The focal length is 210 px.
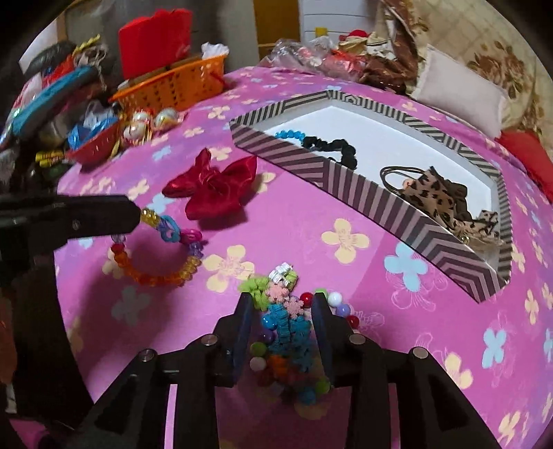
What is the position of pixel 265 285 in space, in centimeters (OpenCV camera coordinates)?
(-0.8, 2.5, 13.1)

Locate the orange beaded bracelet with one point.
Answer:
[157, 257]

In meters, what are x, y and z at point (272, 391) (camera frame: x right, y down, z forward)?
(-0.003, 0.084, 0.102)

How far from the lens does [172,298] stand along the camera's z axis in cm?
13.9

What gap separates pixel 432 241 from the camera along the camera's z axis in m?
0.127

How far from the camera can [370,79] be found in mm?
604

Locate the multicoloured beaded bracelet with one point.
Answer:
(287, 332)

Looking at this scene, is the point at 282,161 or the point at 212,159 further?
the point at 212,159

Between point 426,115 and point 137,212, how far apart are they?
0.565m

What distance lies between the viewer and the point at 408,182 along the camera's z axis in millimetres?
175

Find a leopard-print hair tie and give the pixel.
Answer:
(435,193)

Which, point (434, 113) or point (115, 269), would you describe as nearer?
point (115, 269)

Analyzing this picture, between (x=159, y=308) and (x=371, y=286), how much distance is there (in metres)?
0.153

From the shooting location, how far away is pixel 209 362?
0.214ft

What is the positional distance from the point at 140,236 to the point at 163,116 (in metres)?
0.281

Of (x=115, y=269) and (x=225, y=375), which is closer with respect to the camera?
(x=225, y=375)

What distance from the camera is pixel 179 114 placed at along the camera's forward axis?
1.129ft

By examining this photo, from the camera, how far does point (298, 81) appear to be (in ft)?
1.650

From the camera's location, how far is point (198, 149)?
266 mm

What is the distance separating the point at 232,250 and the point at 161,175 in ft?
0.552
